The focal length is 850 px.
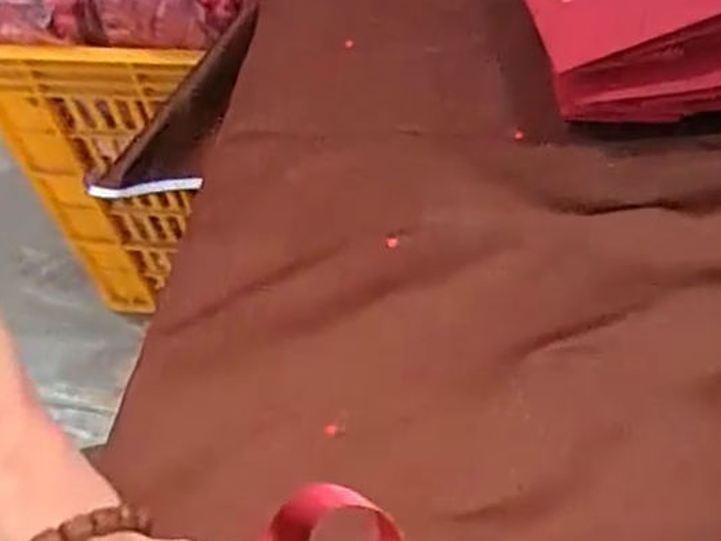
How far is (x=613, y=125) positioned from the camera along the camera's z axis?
0.46 meters

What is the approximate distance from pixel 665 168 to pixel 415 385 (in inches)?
7.20

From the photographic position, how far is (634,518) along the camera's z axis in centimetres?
34.3

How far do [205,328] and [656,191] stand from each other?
23.8 centimetres

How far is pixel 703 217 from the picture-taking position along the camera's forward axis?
0.42 metres

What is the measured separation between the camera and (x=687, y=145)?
45.4 cm

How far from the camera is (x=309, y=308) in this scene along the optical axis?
42.4 centimetres

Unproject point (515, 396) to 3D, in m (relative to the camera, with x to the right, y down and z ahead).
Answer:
(0.069, 0.056, 0.382)

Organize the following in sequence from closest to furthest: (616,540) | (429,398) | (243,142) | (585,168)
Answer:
(616,540)
(429,398)
(585,168)
(243,142)

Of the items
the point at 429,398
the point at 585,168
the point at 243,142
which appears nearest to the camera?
the point at 429,398

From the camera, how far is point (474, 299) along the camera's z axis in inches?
16.32

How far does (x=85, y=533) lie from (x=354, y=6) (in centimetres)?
39.1

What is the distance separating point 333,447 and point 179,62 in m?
0.47

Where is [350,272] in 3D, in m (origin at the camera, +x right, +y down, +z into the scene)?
(-0.005, 0.001, 0.436)

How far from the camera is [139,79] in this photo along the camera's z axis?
76.6 cm

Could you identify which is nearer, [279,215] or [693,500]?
[693,500]

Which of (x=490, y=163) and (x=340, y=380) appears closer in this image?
(x=340, y=380)

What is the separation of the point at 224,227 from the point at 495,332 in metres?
0.15

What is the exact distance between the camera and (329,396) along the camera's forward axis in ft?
1.29

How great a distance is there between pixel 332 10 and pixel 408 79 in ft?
0.28

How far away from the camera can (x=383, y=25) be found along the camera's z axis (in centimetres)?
54.1

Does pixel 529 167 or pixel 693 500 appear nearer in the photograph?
pixel 693 500

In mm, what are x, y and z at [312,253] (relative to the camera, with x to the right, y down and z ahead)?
(-24, -9, 448)
